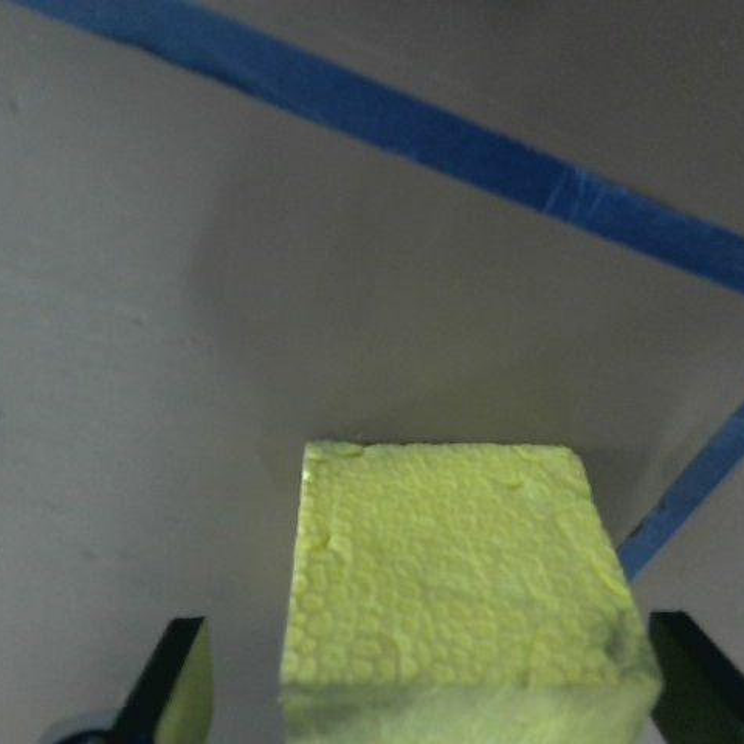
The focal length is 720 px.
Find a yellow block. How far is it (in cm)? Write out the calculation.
Pixel: (464, 611)
Edges: (292, 592), (628, 592)
Size in pixels = 628 - 292 = 336 px
Actual size: about 5.8 cm
Depth = focal length * actual size / size in pixels = 720 * 5.8 / 336 = 12.4 cm
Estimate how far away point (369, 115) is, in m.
0.119
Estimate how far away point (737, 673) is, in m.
0.119
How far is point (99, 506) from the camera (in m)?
0.165
